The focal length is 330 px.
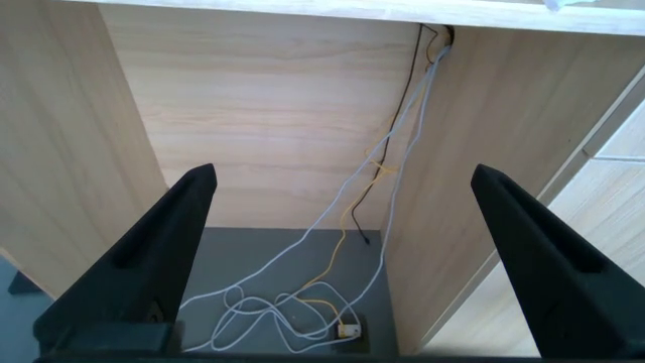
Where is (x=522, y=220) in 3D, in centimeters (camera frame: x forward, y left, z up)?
(9.7, -5.6, -0.7)

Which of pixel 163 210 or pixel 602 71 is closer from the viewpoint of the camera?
pixel 163 210

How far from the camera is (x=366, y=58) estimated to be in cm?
83.2

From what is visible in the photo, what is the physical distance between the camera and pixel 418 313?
929 millimetres

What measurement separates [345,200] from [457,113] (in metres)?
0.550

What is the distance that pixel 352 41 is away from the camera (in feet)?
2.630

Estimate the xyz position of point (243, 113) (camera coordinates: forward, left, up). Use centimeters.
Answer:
(94.1, 22.2, 22.8)

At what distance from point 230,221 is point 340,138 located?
1.816 feet

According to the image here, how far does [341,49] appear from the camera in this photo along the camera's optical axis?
2.676 feet

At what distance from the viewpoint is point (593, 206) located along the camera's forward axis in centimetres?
47.9

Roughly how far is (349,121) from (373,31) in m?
0.252

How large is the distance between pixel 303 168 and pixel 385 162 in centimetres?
26.0

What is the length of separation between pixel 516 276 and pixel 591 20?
0.210 meters

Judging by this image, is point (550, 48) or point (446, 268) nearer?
point (550, 48)

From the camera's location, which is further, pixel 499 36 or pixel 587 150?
pixel 499 36

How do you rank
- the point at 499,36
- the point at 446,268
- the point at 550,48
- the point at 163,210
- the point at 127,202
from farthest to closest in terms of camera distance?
the point at 127,202
the point at 446,268
the point at 499,36
the point at 550,48
the point at 163,210

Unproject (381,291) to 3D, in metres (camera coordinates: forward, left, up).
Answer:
(1.185, -0.201, -0.333)

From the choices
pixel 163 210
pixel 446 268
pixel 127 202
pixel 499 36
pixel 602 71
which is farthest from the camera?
pixel 127 202

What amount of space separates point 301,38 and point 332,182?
47.8 centimetres

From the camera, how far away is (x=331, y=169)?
43.20 inches

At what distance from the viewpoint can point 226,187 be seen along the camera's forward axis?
3.765 ft

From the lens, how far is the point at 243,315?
43.75 inches

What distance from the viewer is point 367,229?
1321 mm
